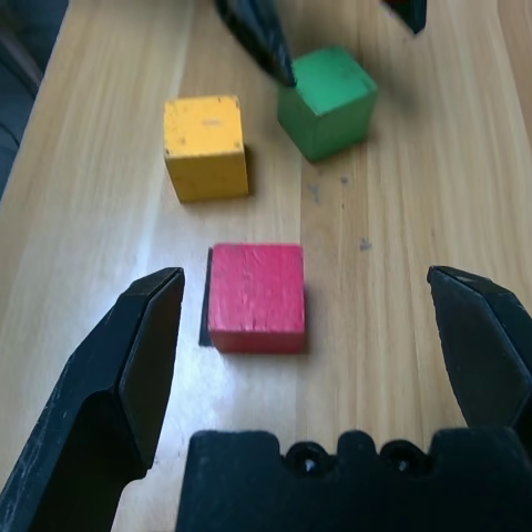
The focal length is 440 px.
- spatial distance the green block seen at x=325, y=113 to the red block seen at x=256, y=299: 10.5 centimeters
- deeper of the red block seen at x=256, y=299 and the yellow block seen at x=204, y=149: the yellow block
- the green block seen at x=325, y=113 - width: 5.8 centimeters
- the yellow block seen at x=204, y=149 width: 3.8 centimeters
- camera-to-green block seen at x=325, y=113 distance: 22.0 centimeters
